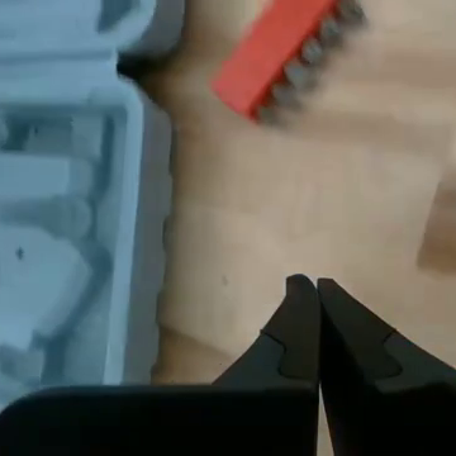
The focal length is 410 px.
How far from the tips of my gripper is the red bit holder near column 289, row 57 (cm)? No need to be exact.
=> 7
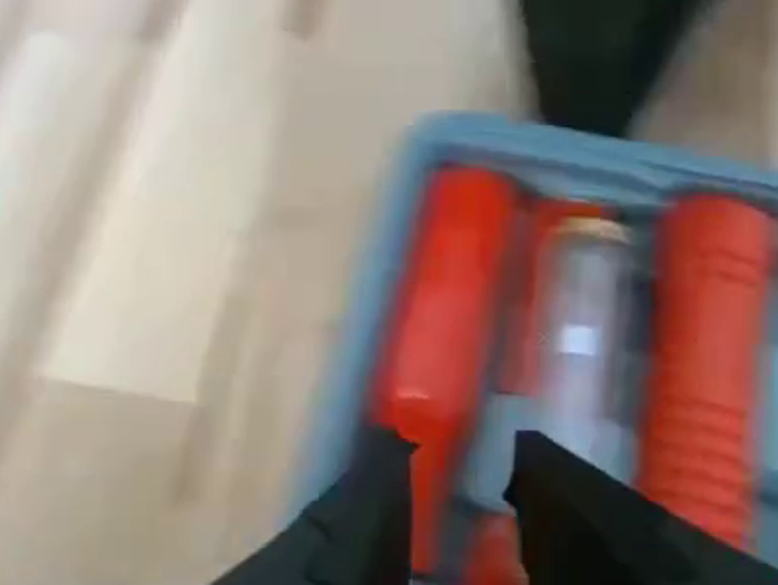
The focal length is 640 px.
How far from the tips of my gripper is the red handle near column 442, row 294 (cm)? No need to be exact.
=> 3
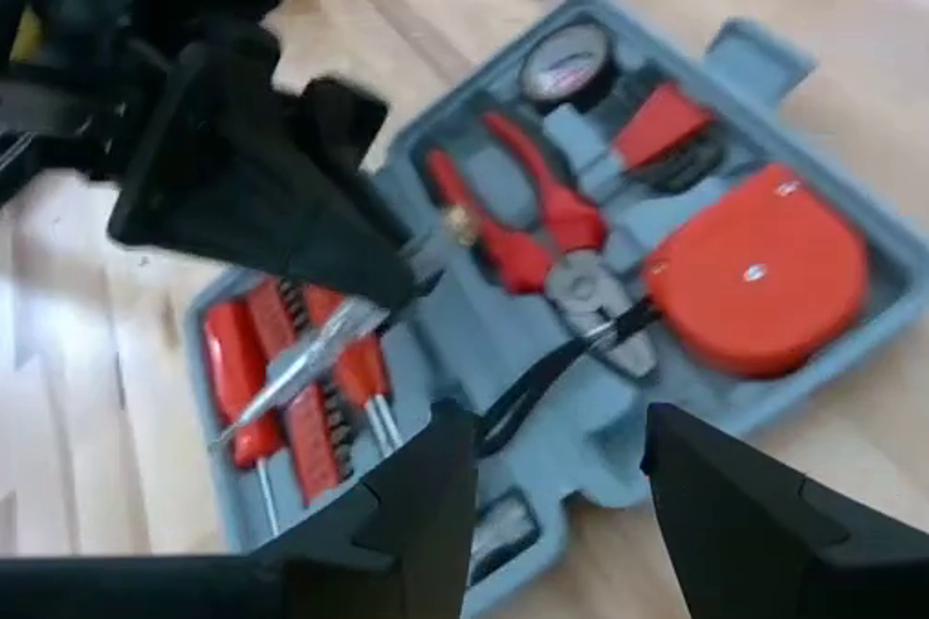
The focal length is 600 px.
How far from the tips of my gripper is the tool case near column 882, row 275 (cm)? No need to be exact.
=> 13
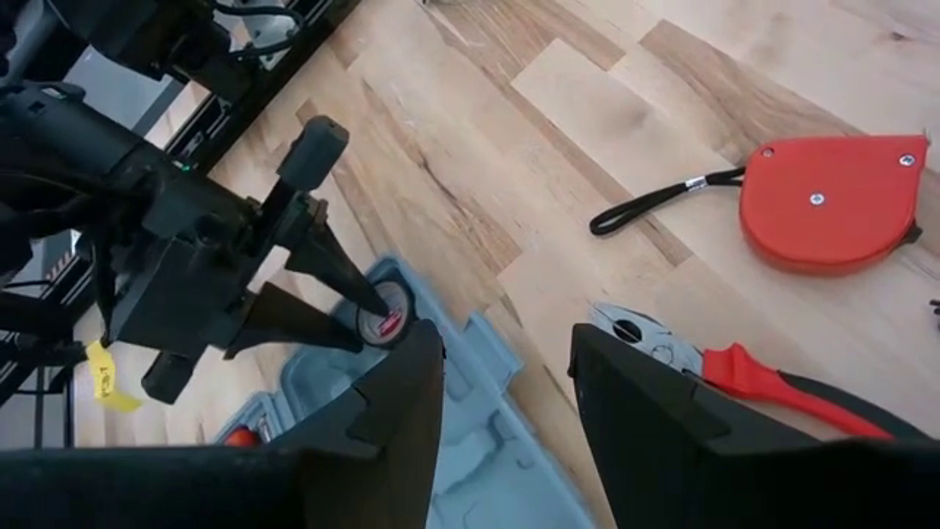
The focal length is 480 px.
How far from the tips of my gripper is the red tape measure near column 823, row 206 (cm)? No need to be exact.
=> 16
